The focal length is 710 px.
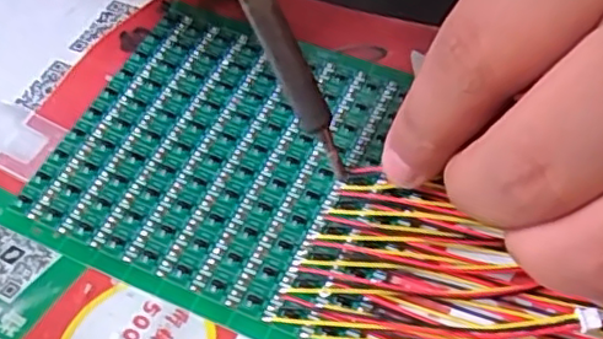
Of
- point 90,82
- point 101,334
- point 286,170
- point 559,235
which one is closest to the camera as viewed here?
point 559,235

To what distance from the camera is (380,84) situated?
21.4cm

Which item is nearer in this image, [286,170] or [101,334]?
[101,334]

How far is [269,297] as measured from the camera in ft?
0.570

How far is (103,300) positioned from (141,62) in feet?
0.260

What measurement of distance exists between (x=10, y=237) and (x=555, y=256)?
13.8 centimetres

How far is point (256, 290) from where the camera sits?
0.175 metres

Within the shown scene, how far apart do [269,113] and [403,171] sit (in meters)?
0.049

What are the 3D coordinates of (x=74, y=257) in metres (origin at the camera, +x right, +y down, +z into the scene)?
(-0.059, 0.023, 0.182)

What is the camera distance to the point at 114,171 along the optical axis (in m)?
0.197

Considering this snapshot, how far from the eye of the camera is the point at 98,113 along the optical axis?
8.22 inches

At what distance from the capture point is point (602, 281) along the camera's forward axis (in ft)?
0.429

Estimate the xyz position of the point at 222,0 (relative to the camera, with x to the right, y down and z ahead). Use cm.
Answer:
(-2.7, -5.7, 24.6)

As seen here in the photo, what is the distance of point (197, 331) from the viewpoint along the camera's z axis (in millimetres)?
172

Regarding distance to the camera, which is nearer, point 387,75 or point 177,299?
point 177,299

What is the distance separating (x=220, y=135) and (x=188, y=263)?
0.042 meters

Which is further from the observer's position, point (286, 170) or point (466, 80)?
point (286, 170)

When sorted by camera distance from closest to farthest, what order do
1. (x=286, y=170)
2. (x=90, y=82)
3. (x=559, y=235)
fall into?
1. (x=559, y=235)
2. (x=286, y=170)
3. (x=90, y=82)

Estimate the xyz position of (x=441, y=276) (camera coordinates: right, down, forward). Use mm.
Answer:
(34, 26, 173)

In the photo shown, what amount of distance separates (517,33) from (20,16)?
7.19 inches

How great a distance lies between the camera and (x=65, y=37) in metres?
0.243

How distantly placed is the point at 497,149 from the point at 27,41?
0.562 ft

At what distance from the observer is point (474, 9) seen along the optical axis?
0.146 metres
